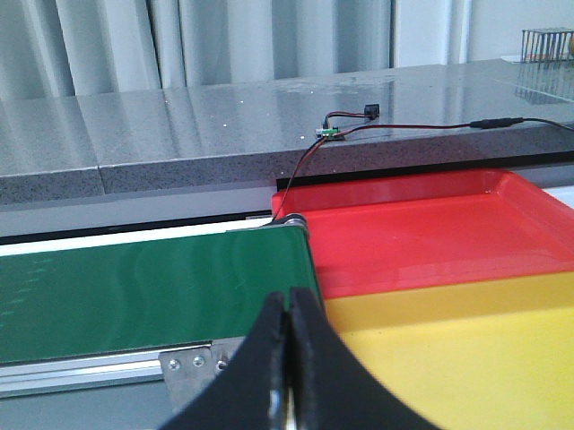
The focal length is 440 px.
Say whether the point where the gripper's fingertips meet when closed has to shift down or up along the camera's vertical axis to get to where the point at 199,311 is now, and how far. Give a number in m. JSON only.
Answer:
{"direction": "down", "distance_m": 0.044}

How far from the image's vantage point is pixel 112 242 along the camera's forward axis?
0.578 meters

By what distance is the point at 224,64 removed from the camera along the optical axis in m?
1.254

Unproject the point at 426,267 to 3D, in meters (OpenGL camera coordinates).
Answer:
(0.147, -0.065, -0.460)

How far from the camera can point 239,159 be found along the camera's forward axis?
1.850 feet

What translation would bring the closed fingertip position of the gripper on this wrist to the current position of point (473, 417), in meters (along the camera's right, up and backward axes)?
(0.123, -0.110, -0.180)

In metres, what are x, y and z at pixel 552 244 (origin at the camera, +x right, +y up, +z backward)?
(0.290, -0.043, -0.484)

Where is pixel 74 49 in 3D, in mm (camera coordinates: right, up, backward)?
(-543, 402, -1156)

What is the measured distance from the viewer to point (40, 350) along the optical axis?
291 millimetres

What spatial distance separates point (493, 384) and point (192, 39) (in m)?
1.085

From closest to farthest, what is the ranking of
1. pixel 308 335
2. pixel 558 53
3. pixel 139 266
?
pixel 308 335 < pixel 139 266 < pixel 558 53

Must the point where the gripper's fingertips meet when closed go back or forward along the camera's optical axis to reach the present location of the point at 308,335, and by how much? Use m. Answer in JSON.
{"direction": "back", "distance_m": 0.027}

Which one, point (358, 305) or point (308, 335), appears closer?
point (308, 335)

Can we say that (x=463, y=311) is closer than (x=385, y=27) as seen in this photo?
Yes

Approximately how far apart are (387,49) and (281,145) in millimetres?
757

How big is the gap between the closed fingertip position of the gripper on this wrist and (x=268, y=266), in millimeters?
246

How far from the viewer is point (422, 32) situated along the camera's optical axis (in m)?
1.146

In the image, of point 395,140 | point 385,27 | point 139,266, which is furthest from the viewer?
point 385,27

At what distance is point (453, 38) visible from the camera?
114.1 cm

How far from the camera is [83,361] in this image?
28.4 centimetres

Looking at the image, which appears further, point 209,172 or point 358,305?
point 209,172

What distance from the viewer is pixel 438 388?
1.052 ft

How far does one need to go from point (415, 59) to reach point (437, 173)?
2.226ft

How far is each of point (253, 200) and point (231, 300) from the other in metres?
0.291

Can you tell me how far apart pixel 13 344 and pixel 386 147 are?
0.445 meters

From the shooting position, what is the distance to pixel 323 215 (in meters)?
0.592

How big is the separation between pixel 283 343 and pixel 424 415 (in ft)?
0.852
